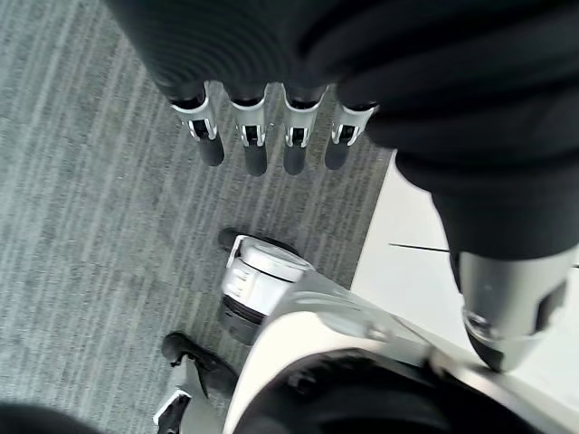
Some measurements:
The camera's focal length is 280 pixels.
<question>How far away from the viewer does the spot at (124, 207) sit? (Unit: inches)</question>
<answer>22.5</answer>
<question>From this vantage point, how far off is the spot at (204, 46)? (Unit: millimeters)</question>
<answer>66</answer>
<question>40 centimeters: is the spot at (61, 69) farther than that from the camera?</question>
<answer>yes</answer>
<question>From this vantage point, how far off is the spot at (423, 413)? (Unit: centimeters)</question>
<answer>7.7</answer>
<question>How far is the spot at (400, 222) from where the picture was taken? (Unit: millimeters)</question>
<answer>557</answer>
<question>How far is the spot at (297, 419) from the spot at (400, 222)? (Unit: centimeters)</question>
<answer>52.1</answer>
